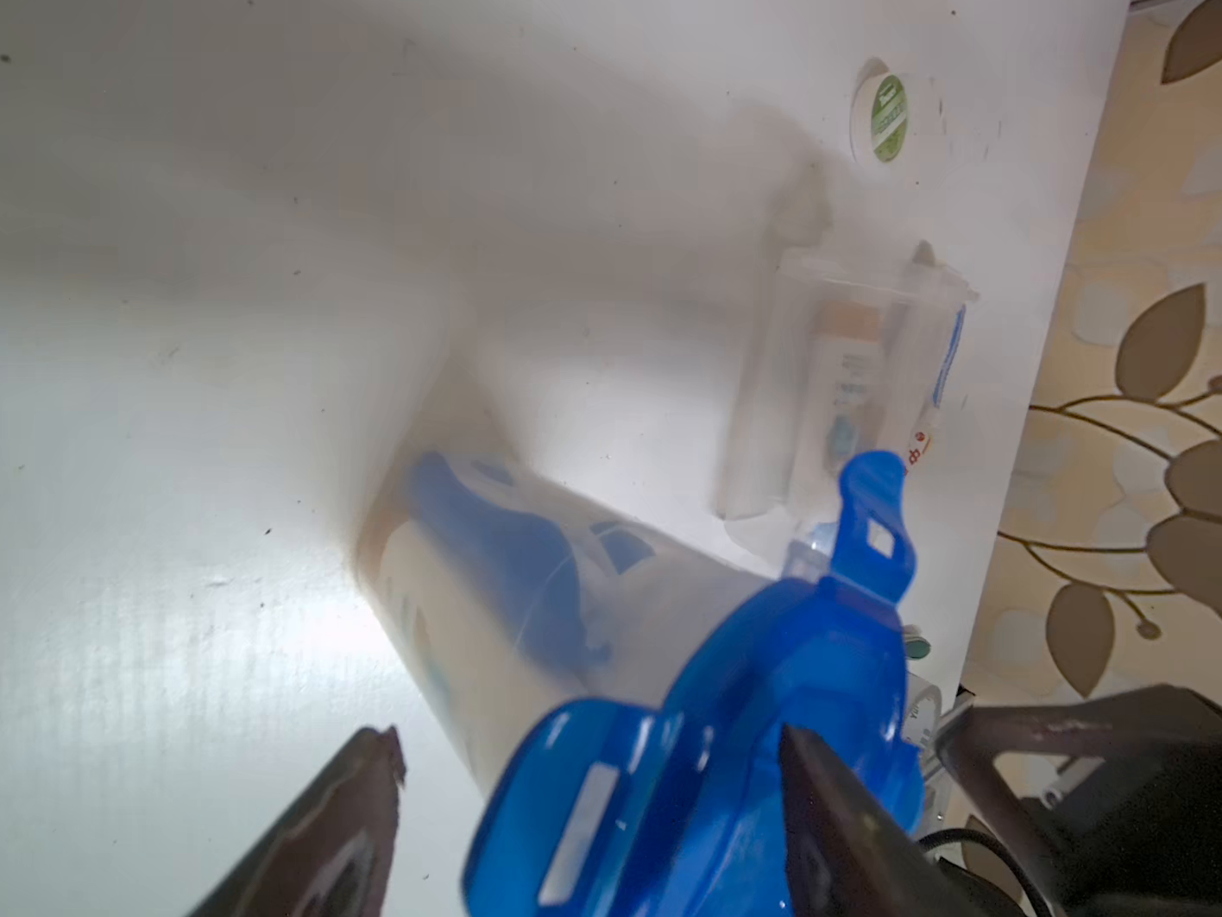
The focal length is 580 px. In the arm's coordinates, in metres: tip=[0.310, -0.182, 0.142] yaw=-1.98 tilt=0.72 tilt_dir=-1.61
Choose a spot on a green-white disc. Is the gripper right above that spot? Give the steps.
Green-white disc: pixel (885, 116)
Spot straight below the gripper: (584, 755)
Offset right in the image ≈ 0.299 m
Offset up in the image ≈ 0.156 m
Image right, in the arm's axes = (cos(yaw), sin(yaw)) = (cos(-1.98), sin(-1.98)) = (-0.398, -0.917)
Image up, in the arm's axes = (-sin(yaw), cos(yaw)) = (0.917, -0.398)
Move = offset right × image right + offset up × image up = 0.299 × (-0.398, -0.917) + 0.156 × (0.917, -0.398) = (0.024, -0.336) m
New position = tip + move = (0.310, -0.182) + (0.024, -0.336) = (0.334, -0.518) m
Distance to move = √(0.024² + (-0.336)²) = 0.337 m
Lined up (within 0.02 m)? 0.337 ≥ 0.02, so no
